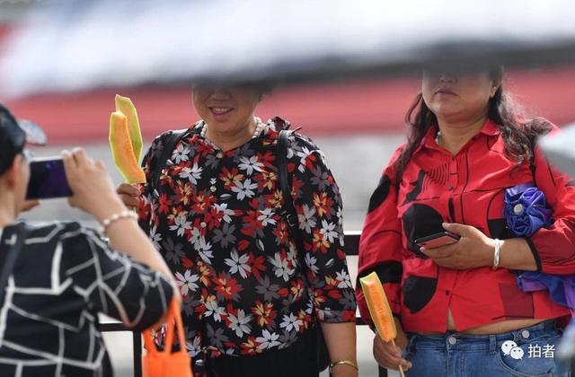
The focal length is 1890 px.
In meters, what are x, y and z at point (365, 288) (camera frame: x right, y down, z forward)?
(0.24, 0.31, 5.75)

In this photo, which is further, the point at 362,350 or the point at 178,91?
the point at 362,350

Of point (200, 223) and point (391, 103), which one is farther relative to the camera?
point (200, 223)

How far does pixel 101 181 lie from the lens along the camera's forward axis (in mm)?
3984

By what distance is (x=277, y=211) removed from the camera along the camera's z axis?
18.6 feet

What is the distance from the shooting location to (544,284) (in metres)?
5.73

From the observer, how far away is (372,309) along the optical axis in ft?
18.9

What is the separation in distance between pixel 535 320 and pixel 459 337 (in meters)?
0.25

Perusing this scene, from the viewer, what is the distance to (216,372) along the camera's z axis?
5.75 m

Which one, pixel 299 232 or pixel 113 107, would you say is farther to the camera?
pixel 299 232

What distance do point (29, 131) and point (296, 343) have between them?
312 centimetres

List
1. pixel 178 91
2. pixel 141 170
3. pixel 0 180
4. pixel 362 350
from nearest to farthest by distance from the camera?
pixel 178 91
pixel 0 180
pixel 141 170
pixel 362 350

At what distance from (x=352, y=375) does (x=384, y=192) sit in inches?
28.7

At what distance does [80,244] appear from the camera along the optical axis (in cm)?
373

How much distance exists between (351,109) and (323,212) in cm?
405

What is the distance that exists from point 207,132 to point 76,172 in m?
2.00

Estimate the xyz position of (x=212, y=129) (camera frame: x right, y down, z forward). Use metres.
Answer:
(-0.23, -0.18, 5.80)

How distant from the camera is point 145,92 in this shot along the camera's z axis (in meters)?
1.67

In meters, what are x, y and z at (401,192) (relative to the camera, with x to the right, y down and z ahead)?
(0.37, 0.01, 6.20)

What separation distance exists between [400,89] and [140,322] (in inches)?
89.2

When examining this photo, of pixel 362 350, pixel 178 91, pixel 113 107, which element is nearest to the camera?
pixel 178 91

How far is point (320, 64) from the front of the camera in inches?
61.3

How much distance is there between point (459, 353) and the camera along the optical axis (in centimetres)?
579
